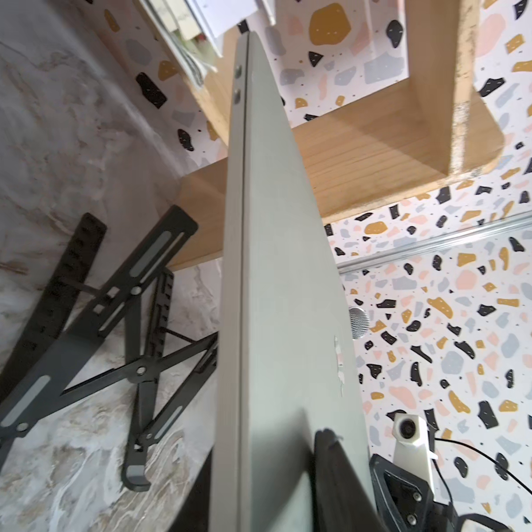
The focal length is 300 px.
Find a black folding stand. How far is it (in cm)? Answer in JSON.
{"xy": [50, 355], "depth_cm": 21.7}
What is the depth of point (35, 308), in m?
0.281
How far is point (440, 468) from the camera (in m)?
0.720
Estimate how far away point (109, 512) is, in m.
0.312
